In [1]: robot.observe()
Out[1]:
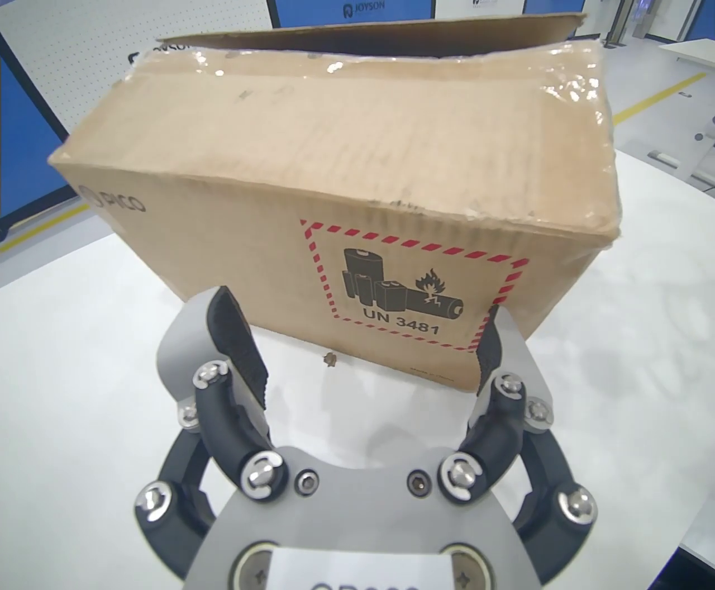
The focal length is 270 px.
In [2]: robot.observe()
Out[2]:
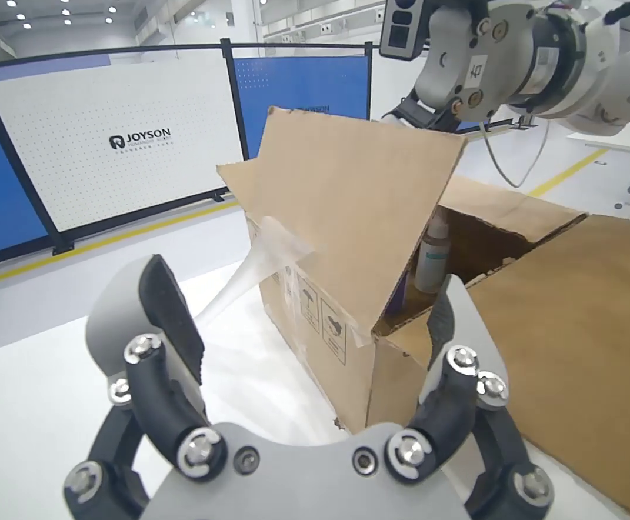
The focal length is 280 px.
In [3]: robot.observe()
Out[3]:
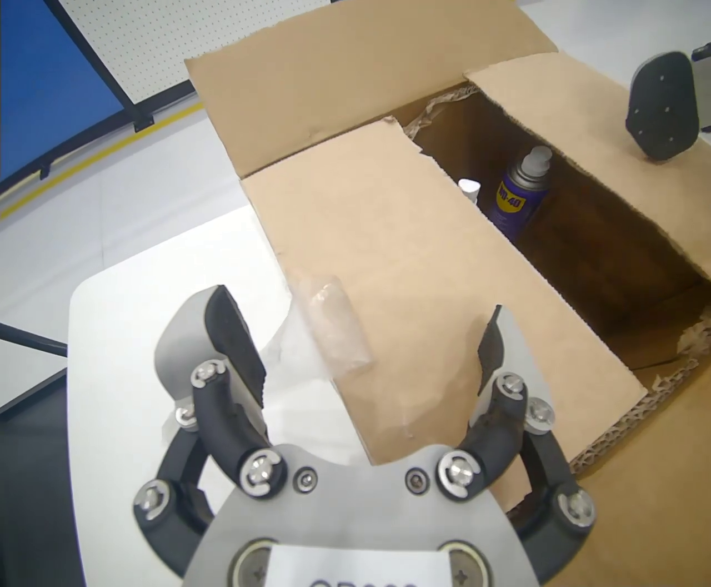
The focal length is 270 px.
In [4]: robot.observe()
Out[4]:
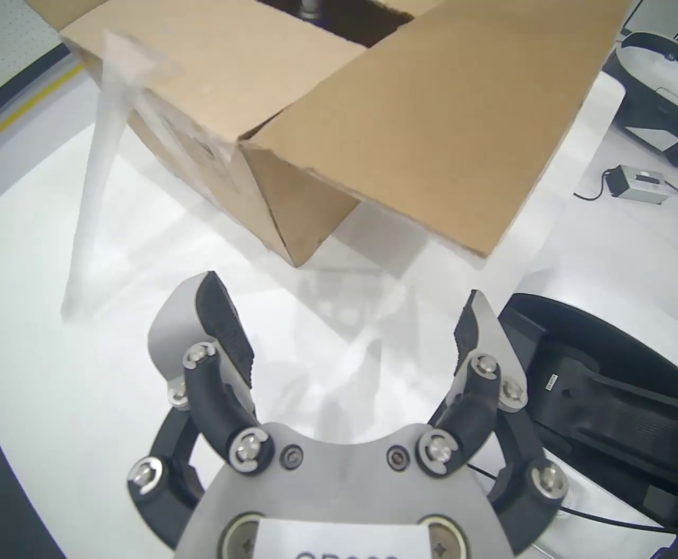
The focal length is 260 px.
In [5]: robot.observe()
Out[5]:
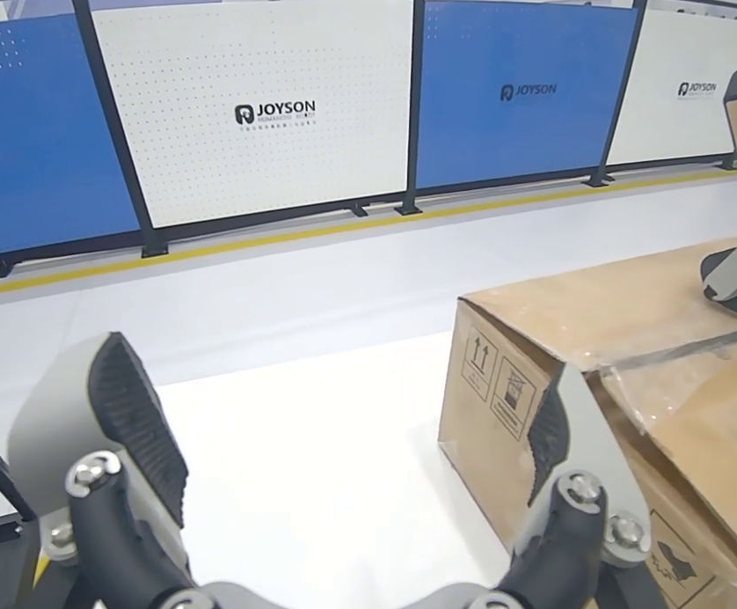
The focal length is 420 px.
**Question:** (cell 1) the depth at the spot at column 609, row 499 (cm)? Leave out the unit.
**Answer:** 16.1

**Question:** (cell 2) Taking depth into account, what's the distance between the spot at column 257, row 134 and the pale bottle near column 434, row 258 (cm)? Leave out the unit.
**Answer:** 243.7

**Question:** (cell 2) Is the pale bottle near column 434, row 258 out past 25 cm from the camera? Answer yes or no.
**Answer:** yes

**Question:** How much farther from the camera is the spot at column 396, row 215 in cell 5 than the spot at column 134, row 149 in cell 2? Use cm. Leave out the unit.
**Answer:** 70.0

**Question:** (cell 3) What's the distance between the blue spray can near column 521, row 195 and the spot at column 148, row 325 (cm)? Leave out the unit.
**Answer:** 44.6

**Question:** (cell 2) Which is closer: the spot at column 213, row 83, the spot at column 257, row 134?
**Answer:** spot at column 213, row 83

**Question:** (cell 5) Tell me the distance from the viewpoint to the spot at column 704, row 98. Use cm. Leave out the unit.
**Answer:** 298.0

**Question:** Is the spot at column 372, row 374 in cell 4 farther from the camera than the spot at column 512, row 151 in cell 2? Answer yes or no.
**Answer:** no

